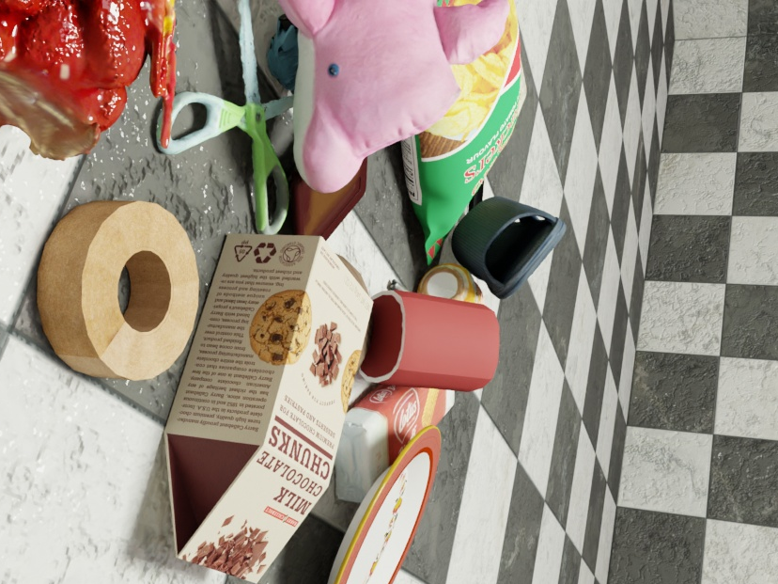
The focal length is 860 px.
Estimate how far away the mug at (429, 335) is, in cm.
76.7
